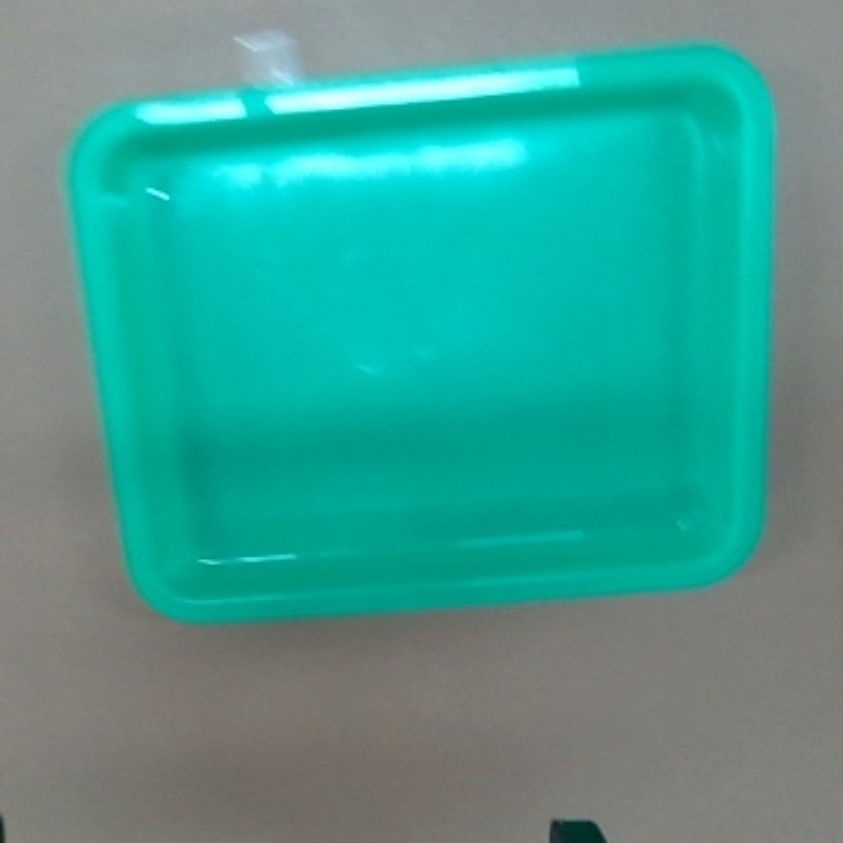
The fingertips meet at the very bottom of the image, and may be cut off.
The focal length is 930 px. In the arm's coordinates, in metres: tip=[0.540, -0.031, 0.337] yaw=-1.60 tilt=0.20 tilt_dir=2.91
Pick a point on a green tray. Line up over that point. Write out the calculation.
Green tray: at (425, 339)
Spot straight below the gripper: (344, 423)
Gap right in the picture ≈ 0.044 m
Gap up in the picture ≈ 0.044 m
Picture right, in the arm's axes = (cos(yaw), sin(yaw)) = (cos(-1.60), sin(-1.60)) = (-0.029, -1.000)
Picture up, in the arm's axes = (-sin(yaw), cos(yaw)) = (1.000, -0.029)
Move = gap right × picture right + gap up × picture up = 0.044 × (-0.029, -1.000) + 0.044 × (1.000, -0.029) = (0.043, -0.045) m
New position = tip + move = (0.540, -0.031) + (0.043, -0.045) = (0.583, -0.076) m
Length of the move = √(0.043² + (-0.045)²) = 0.062 m
Lined up before the move (within 0.02 m)? 0.062 ≥ 0.02, so no
